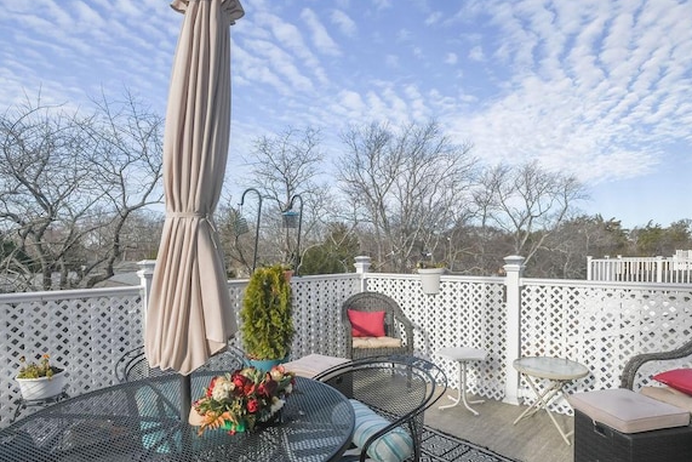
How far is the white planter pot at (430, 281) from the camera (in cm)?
456.2
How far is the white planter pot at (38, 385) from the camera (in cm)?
287.9
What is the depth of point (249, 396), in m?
1.487
